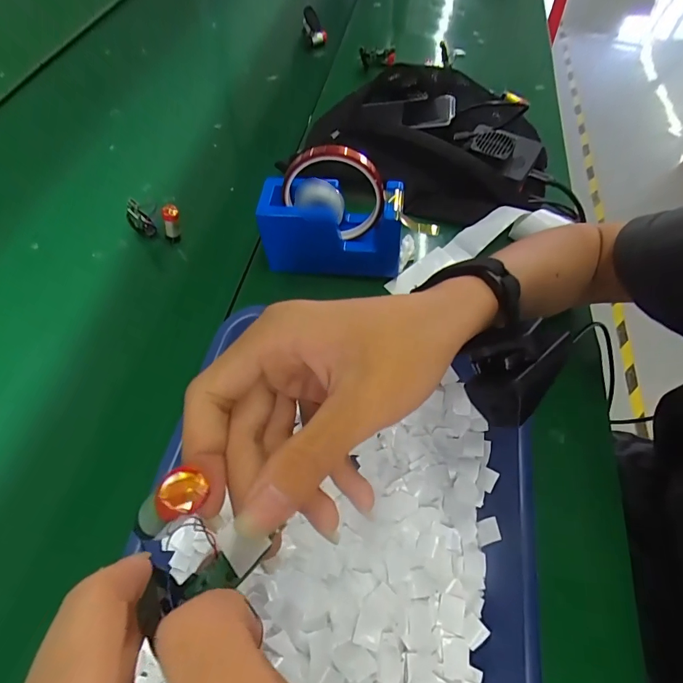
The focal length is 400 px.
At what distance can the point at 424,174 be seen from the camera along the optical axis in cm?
44.2

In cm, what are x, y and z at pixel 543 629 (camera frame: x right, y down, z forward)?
(12.9, 18.4, 25.8)

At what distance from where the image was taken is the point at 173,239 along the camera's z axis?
1.407 ft

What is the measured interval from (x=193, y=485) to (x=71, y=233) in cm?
41.0

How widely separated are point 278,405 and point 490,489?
0.604 feet

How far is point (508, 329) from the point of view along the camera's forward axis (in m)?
0.21

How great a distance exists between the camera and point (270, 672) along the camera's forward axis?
0.09 meters

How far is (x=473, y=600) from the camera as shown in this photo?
0.26 m

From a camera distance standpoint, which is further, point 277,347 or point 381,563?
point 381,563

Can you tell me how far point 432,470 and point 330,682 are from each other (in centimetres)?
14.1

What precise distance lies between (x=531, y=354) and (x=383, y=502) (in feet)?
0.49

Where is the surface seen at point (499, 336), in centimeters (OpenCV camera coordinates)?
(8.3, -0.3, 21.2)

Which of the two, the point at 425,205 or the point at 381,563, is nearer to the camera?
the point at 381,563

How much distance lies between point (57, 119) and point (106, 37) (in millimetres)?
155

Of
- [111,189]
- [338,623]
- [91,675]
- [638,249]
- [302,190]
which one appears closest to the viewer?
[91,675]

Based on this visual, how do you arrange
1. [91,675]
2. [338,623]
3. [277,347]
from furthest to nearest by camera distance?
[338,623] > [277,347] > [91,675]

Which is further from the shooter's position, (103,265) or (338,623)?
(103,265)

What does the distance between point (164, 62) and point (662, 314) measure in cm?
75.5

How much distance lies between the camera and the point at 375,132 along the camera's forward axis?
42.1 centimetres

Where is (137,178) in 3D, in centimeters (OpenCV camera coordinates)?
(-24.0, -19.2, 47.3)

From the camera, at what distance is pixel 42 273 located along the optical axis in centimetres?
40.5

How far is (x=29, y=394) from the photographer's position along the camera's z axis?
0.41 meters

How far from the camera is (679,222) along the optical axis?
10.25 inches
